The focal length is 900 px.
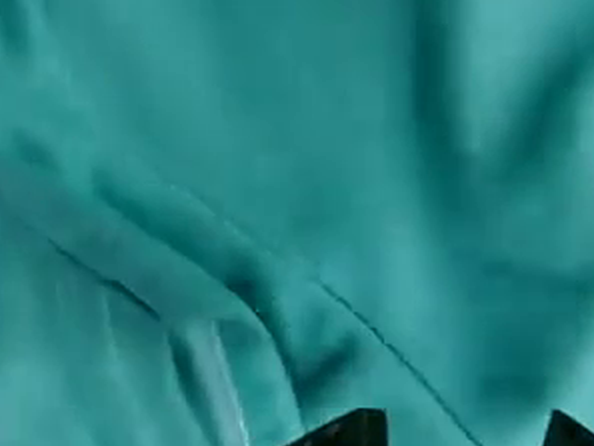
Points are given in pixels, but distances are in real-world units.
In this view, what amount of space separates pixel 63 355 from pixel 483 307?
2.89 inches

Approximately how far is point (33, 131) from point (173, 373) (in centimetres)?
4.5

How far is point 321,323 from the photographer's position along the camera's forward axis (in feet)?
0.52

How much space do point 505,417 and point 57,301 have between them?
0.08 metres

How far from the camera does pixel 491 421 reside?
16.1 cm

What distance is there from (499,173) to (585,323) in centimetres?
3.2

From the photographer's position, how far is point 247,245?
157 mm

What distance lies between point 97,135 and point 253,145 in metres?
0.03

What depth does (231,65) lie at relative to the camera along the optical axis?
15.5cm

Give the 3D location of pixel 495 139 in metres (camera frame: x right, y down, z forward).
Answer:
(0.034, -0.015, 0.155)

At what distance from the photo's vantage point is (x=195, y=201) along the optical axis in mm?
157

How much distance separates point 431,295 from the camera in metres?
0.16

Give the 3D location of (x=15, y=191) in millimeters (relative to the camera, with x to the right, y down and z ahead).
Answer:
(-44, -5, 154)

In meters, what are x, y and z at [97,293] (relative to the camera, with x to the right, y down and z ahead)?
(-0.033, 0.012, 0.159)

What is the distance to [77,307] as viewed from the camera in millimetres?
159

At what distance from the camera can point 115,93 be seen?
0.506 ft

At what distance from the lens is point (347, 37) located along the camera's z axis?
155 mm
